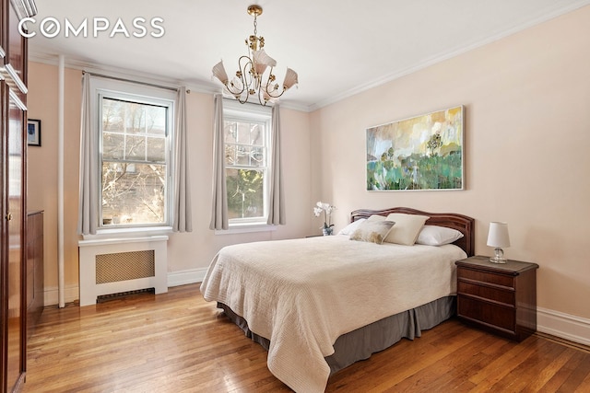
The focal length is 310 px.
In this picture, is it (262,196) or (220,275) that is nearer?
(220,275)

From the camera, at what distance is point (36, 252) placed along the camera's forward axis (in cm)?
284

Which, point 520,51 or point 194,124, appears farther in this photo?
point 194,124

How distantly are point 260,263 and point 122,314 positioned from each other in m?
1.72

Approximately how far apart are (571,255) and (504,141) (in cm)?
109

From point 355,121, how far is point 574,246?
2.81 metres

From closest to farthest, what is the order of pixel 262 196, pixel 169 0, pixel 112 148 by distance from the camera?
pixel 169 0 < pixel 112 148 < pixel 262 196

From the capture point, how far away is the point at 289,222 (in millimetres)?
5035

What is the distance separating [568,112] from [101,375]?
3957mm

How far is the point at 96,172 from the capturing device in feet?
11.6

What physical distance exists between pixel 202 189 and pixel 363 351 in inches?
116

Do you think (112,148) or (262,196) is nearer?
(112,148)

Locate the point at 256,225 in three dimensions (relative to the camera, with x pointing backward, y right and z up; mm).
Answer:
(-4594, -574, -443)

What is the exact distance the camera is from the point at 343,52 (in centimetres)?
326

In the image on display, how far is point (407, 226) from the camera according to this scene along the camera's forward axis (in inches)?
126

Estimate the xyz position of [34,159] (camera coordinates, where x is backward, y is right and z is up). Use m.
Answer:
(-3.23, -2.75, 0.39)

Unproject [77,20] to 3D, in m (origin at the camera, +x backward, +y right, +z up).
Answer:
(-2.66, -1.89, 1.53)

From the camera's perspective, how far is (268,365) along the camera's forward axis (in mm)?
1838

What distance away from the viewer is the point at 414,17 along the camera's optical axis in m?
2.63

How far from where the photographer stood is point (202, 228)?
4.22 meters

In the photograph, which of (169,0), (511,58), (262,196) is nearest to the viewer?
(169,0)

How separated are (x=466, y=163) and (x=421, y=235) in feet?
2.82

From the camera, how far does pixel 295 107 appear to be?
5.08 meters
